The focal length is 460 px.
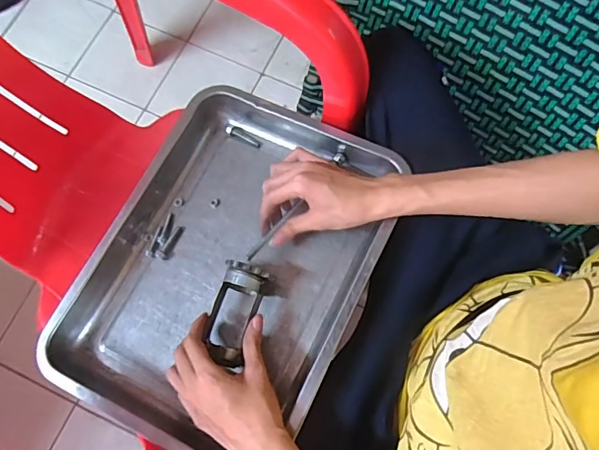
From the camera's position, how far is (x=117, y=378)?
510 millimetres

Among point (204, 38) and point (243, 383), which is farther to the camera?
point (204, 38)

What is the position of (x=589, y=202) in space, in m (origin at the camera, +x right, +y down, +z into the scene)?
(0.259, -0.020, 0.407)

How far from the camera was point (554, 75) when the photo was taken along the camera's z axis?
694 millimetres

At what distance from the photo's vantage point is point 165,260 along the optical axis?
1.825 ft

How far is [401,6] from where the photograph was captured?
0.745 m

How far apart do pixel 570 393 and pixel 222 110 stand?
0.497 meters

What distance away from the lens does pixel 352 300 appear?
48.2 centimetres

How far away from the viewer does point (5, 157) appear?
1.709 feet

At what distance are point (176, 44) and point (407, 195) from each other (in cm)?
87.2

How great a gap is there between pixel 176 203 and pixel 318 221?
19.4 centimetres

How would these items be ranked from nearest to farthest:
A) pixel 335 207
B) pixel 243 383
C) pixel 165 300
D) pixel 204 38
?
pixel 243 383 → pixel 335 207 → pixel 165 300 → pixel 204 38

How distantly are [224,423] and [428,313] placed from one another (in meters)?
0.276

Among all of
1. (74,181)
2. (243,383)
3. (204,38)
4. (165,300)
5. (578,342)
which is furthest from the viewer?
(204,38)

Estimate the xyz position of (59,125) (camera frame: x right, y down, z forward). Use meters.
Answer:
(-0.289, -0.120, 0.555)

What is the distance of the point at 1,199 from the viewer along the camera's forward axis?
20.62 inches

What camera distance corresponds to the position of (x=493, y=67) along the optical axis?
0.733m

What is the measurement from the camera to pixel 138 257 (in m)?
0.560

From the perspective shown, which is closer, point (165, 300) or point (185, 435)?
point (185, 435)

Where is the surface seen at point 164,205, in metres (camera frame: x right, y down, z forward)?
(-0.172, -0.024, 0.585)

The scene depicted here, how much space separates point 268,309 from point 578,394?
0.355m

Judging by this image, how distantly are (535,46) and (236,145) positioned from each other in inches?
18.50

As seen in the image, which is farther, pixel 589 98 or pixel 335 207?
pixel 589 98
